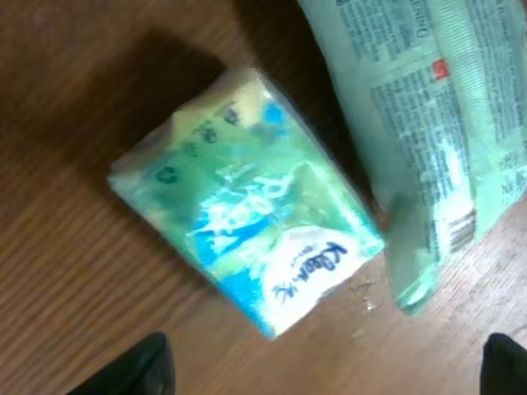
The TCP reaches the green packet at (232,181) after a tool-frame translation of 2.4 cm to the left, 2.1 cm up and 4.3 cm forward.
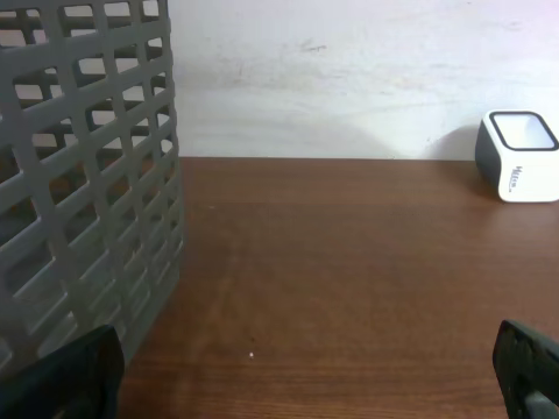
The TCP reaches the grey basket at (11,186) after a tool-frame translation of 11.1 cm to the left, 1.9 cm up and 5.8 cm forward.
